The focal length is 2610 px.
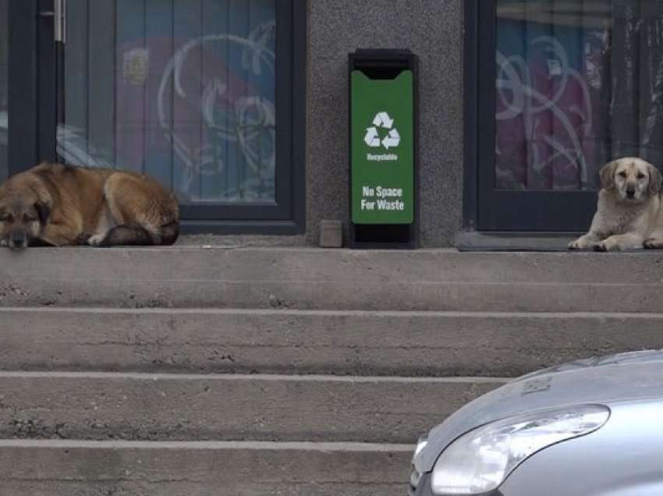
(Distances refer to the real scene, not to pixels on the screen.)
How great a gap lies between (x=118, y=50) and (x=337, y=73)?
6.76ft

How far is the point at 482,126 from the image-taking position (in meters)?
19.2

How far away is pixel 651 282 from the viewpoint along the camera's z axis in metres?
16.5

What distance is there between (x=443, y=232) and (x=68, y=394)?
4343 mm

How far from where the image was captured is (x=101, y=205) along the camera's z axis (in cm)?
1852

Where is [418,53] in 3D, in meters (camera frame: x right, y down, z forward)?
(0.62, -1.39, 18.62)

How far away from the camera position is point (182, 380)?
50.0 ft

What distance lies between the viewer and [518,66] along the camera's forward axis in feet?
64.7

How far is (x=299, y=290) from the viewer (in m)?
16.6

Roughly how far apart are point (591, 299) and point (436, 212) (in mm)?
2541

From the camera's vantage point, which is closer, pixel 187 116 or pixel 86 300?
pixel 86 300

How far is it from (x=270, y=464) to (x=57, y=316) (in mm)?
2026

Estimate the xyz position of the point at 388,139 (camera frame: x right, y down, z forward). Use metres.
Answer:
(0.38, -0.74, 17.78)

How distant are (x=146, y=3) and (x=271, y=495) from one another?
6.24 m

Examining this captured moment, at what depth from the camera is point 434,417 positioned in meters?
15.1

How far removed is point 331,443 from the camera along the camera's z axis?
49.3 feet

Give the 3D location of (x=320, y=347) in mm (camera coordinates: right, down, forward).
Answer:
(-64, 601, 15797)

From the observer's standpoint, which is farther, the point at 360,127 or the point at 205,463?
the point at 360,127

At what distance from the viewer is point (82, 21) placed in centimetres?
1977

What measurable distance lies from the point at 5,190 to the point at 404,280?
2.92 metres

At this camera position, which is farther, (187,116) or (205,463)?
(187,116)
